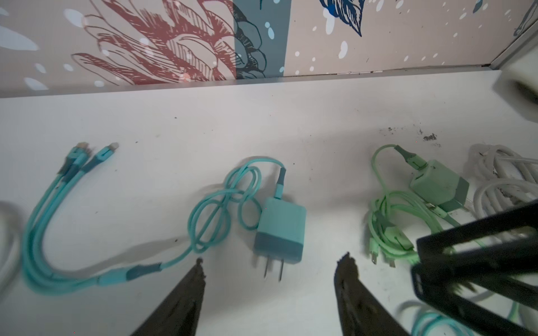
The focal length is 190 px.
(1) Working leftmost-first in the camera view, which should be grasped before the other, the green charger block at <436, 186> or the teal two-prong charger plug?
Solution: the teal two-prong charger plug
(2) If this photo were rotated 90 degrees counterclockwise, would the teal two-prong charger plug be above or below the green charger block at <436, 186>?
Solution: below
